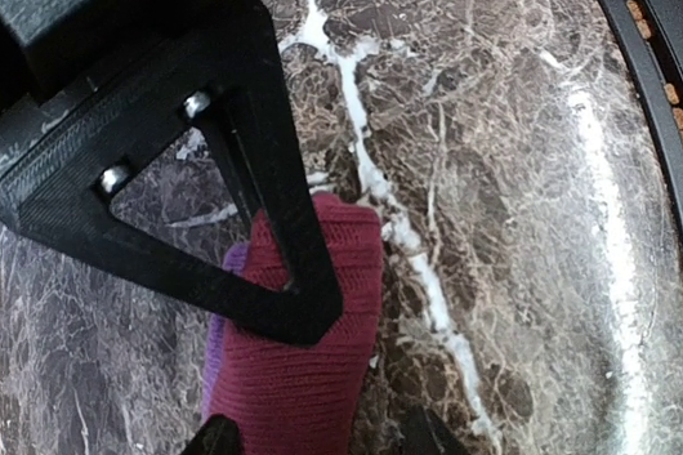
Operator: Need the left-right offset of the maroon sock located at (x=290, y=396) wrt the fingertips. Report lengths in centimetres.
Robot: The arm's lateral step to align the jaws with the maroon sock is 0.8 cm to the left.
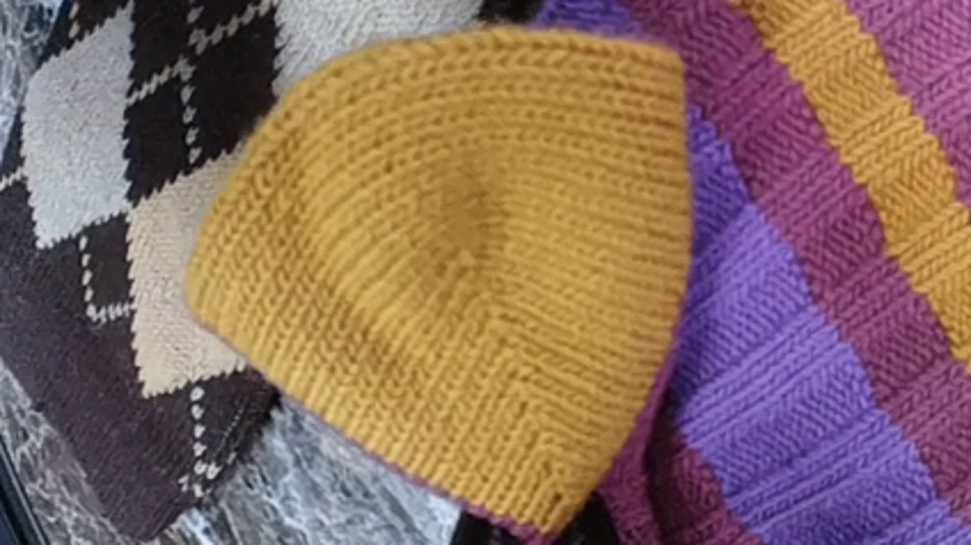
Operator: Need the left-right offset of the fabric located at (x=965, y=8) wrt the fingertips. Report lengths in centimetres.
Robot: The arm's lateral step to align the jaws with the fabric located at (x=965, y=8) is 4.1 cm to the right.
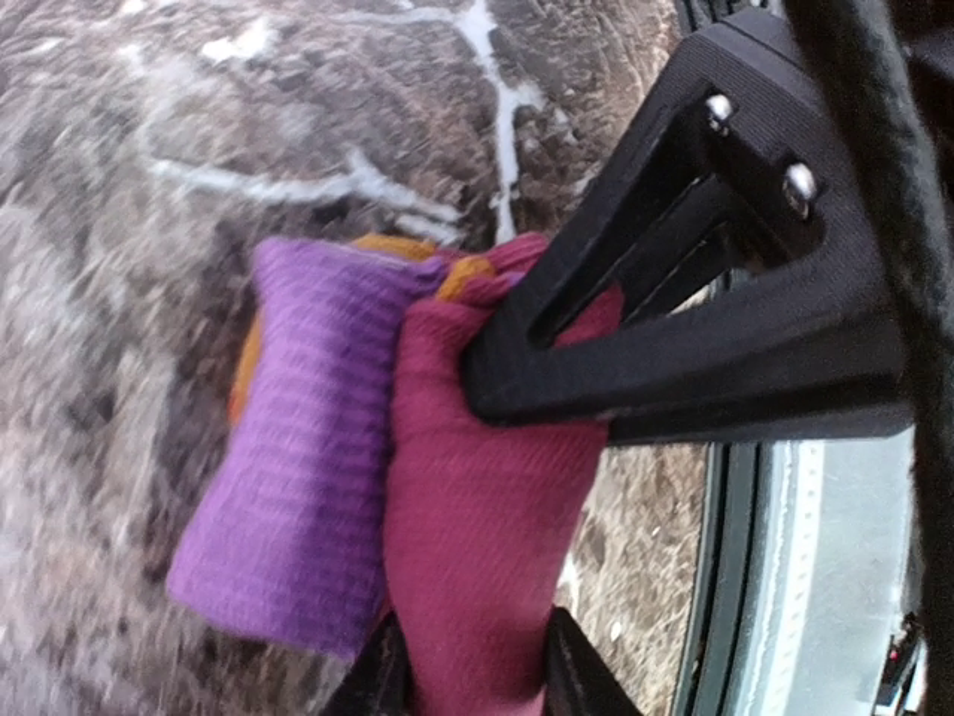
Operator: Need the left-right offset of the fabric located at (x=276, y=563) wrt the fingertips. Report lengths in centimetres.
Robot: The arm's lateral step to align the jaws with the fabric located at (x=276, y=563) is 3.3 cm to the left.
